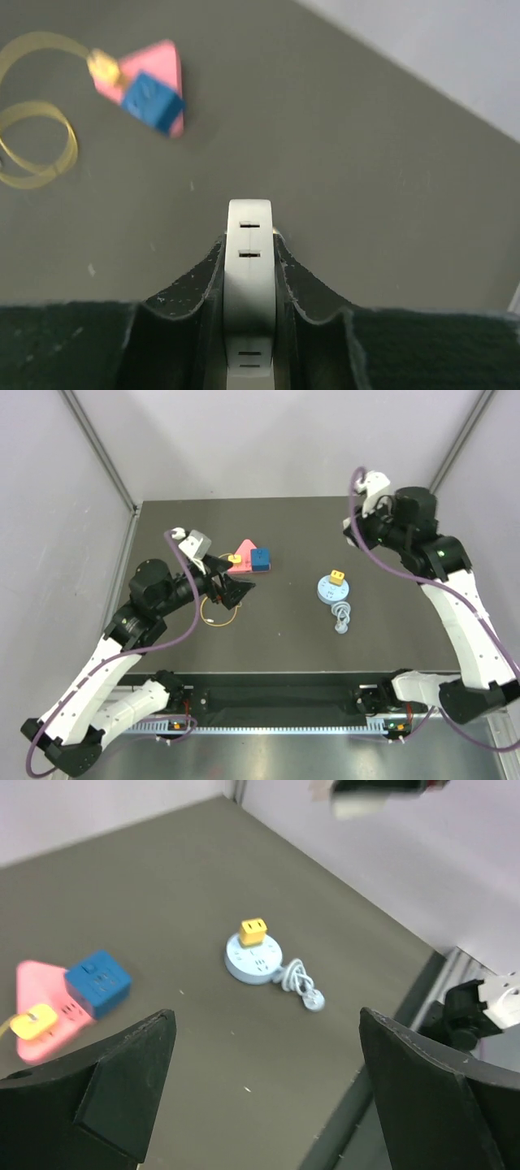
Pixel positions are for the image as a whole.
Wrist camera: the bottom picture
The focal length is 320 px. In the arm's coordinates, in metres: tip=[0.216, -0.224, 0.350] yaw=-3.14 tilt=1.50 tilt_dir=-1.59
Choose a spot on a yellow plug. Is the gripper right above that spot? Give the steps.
Yellow plug: at (33, 1022)
Spot straight below the gripper: (202, 1135)
Error right in the image ≈ -0.212 m
Error up in the image ≈ 0.093 m
Image right, in the arm's axes = (cos(yaw), sin(yaw)) = (cos(-3.14), sin(-3.14)) = (-1.000, -0.002)
Image up, in the arm's axes = (-sin(yaw), cos(yaw)) = (0.002, -1.000)
Move = error right · image right + error up · image up = -0.212 · (-1.000, -0.002) + 0.093 · (0.002, -1.000) = (0.212, -0.093) m
New position = tip + move = (0.216, -0.224) + (0.212, -0.093) = (0.428, -0.317) m
Distance to move = √(0.212² + (-0.093)²) = 0.232 m
Lined up (within 0.02 m)? 0.232 ≥ 0.02, so no
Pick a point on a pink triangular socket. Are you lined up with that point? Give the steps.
Pink triangular socket: at (36, 980)
Spot straight below the gripper: (202, 1135)
Error right in the image ≈ -0.245 m
Error up in the image ≈ 0.165 m
Image right, in the arm's axes = (cos(yaw), sin(yaw)) = (cos(-3.14), sin(-3.14)) = (-1.000, -0.002)
Image up, in the arm's axes = (-sin(yaw), cos(yaw)) = (0.002, -1.000)
Move = error right · image right + error up · image up = -0.245 · (-1.000, -0.002) + 0.165 · (0.002, -1.000) = (0.245, -0.165) m
New position = tip + move = (0.216, -0.224) + (0.245, -0.165) = (0.461, -0.389) m
Distance to move = √(0.245² + (-0.165)²) = 0.295 m
Lined up (within 0.02 m)? 0.295 ≥ 0.02, so no
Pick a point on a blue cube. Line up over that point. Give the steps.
Blue cube: at (98, 984)
Spot straight below the gripper: (202, 1135)
Error right in the image ≈ -0.156 m
Error up in the image ≈ 0.149 m
Image right, in the arm's axes = (cos(yaw), sin(yaw)) = (cos(-3.14), sin(-3.14)) = (-1.000, -0.002)
Image up, in the arm's axes = (-sin(yaw), cos(yaw)) = (0.002, -1.000)
Move = error right · image right + error up · image up = -0.156 · (-1.000, -0.002) + 0.149 · (0.002, -1.000) = (0.156, -0.149) m
New position = tip + move = (0.216, -0.224) + (0.156, -0.149) = (0.372, -0.373) m
Distance to move = √(0.156² + (-0.149)²) = 0.216 m
Lined up before moving (within 0.02 m)? 0.216 ≥ 0.02, so no
